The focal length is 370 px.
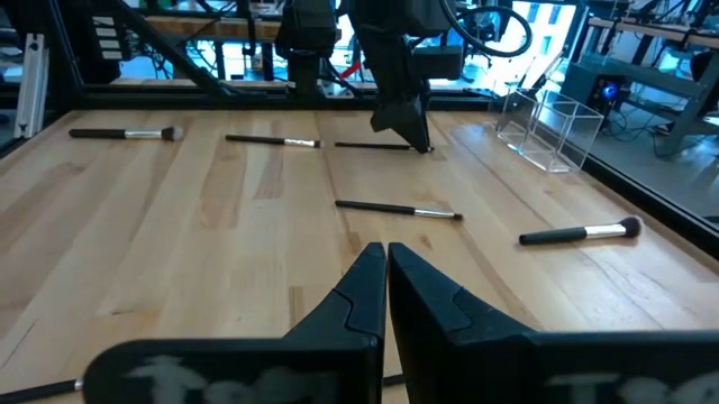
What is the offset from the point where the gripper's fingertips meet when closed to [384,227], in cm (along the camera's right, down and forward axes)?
(1.6, 0.9, 24.7)

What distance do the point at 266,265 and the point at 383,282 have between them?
237 mm

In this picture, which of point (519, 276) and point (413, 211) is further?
point (413, 211)

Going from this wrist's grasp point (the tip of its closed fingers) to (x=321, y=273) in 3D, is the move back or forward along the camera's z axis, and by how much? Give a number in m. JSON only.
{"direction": "forward", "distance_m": 0.187}

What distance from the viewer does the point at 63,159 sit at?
0.423 metres

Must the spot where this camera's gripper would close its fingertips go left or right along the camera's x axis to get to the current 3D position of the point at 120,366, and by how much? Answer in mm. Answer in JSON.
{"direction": "left", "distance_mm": 32}

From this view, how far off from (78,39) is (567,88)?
3.530m

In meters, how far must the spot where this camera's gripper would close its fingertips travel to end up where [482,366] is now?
0.062

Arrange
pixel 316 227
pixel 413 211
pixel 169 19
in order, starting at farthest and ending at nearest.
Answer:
pixel 169 19 → pixel 413 211 → pixel 316 227

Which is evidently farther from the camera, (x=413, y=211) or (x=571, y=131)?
(x=571, y=131)

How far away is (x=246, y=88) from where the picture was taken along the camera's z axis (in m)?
0.655

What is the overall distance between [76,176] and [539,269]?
479mm

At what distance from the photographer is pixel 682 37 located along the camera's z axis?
2542mm

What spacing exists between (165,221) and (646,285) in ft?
1.409

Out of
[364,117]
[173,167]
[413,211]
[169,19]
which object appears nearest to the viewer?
[413,211]

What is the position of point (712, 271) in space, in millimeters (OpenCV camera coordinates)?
(324, 66, 330)

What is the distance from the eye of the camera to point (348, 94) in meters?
0.650

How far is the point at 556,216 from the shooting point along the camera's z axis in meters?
0.393

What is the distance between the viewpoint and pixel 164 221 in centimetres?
33.9

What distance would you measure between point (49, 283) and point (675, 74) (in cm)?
375.6

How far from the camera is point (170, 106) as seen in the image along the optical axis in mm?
583

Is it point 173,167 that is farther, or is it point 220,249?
point 173,167

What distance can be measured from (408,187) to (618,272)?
0.707ft

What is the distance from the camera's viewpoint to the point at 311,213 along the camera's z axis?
0.366 meters

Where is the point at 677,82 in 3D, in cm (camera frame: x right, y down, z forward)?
(231.8, -84.1, 261.3)

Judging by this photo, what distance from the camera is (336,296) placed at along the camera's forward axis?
0.072 meters

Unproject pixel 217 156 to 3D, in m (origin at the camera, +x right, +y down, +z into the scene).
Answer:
(-0.175, -0.053, 0.457)
